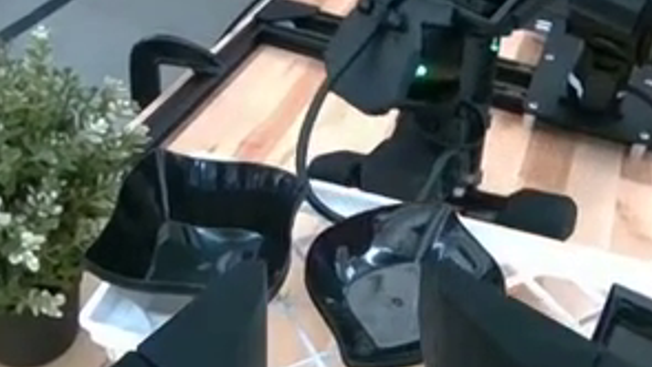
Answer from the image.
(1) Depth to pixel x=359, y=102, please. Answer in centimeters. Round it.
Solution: I'd say 45 centimeters.
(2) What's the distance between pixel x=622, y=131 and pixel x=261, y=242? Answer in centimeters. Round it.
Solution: ~49 centimeters
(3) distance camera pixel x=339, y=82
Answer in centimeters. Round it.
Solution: It's roughly 45 centimeters from the lens.
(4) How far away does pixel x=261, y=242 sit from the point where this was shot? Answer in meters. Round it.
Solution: 0.37 meters from the camera.
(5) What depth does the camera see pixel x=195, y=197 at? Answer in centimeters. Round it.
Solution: 38 centimeters or so.
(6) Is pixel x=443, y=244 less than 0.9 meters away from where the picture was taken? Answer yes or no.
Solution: Yes.
